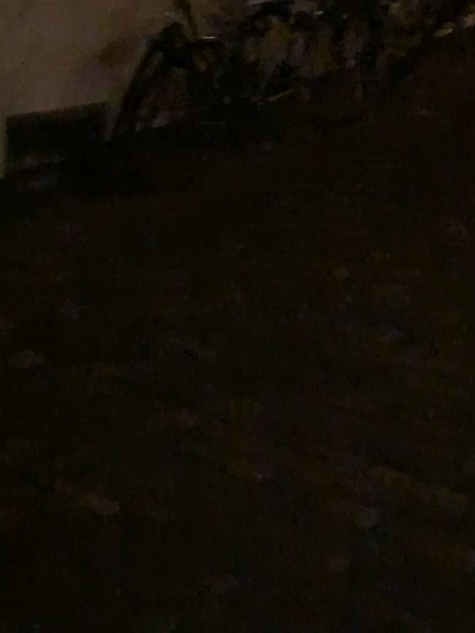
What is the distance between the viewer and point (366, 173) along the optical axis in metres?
4.71

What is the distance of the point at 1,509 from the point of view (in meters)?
2.26

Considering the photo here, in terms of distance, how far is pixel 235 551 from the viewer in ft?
7.12

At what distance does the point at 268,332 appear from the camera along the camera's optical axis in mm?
3141

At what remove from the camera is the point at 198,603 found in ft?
6.62

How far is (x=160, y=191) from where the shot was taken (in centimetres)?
430

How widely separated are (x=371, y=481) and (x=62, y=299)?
1.31 metres

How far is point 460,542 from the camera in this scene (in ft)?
7.35

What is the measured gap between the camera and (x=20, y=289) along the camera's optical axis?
3.31 metres

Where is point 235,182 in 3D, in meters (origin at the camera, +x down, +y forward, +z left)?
(-0.61, 4.49, 0.01)

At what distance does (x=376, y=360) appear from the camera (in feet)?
9.85

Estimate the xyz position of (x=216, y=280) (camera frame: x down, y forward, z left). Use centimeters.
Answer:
(-13, 349, 7)

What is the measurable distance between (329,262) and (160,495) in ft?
5.15

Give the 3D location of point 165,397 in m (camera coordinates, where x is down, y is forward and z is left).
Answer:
(0.22, 2.75, 0.20)
